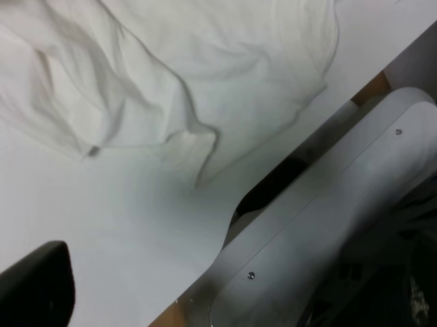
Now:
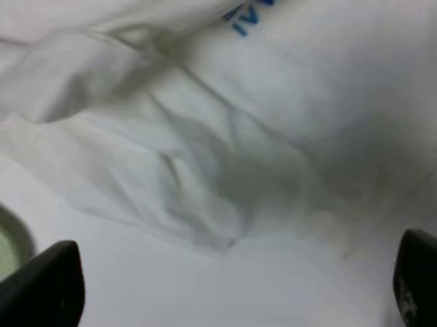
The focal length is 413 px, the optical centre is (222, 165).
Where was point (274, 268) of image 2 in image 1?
[136, 185]
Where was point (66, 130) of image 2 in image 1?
out of view
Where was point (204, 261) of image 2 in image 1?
[66, 164]
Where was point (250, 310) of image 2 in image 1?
[106, 219]
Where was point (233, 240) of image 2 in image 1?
[99, 150]
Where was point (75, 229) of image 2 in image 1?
out of view
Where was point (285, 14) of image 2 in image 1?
out of view
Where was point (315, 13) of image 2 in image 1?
out of view
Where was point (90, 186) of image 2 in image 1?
out of view
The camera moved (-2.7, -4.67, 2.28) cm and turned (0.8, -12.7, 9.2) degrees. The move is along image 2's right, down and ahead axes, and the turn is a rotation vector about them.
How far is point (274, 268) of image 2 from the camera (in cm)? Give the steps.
Match in image 1: (136, 185)
Lens distortion: small
Without the rotation = (136, 185) rotated by (-0.8, 12.7, -9.2) degrees = (233, 196)
Shift in y = 196 − 268 = -72 px
Pixels from centre = 196 − 165 = 31 px
Depth = (focal length × move down − pixels from centre × move ahead) ÷ shift = (413 × (-4.67) − 31 × 2.28) ÷ (-72) = (-1928.71 − 70.68) ÷ (-72) = -1999.39 ÷ (-72) = 27.8 cm
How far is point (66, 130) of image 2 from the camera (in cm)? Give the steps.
Match in image 1: out of view, so can't triangulate
Depth ≈ 24.5 cm
